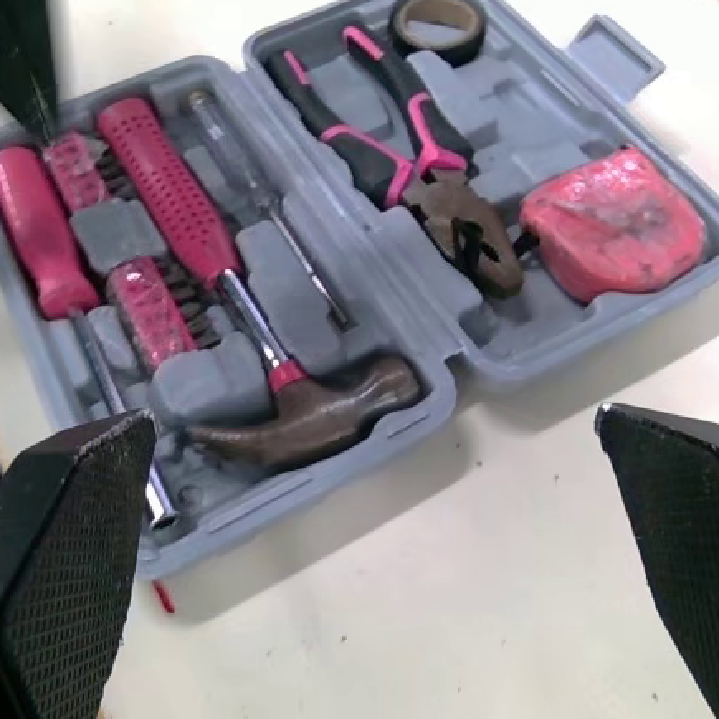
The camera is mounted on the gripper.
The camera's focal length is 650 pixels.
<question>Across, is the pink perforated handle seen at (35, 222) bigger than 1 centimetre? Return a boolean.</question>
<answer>True</answer>
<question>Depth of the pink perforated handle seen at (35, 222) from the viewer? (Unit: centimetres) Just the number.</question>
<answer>25</answer>
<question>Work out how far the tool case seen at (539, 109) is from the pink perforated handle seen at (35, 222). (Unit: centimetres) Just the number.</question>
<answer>21</answer>
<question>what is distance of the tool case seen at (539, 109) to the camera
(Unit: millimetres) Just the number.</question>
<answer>271</answer>
